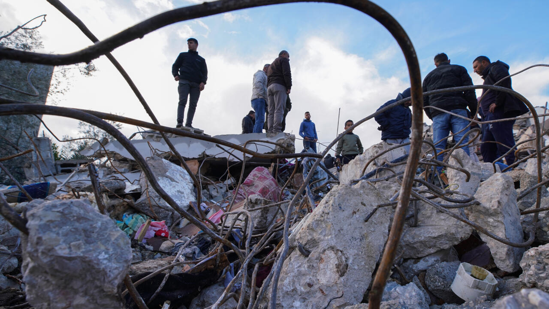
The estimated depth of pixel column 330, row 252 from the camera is 2032 mm.
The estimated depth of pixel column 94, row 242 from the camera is 1467 mm.
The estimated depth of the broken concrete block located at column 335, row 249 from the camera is 2038 mm.
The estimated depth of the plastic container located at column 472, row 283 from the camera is 1987 mm.
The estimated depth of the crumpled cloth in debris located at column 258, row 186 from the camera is 4736 mm.
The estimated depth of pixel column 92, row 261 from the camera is 1446 mm.
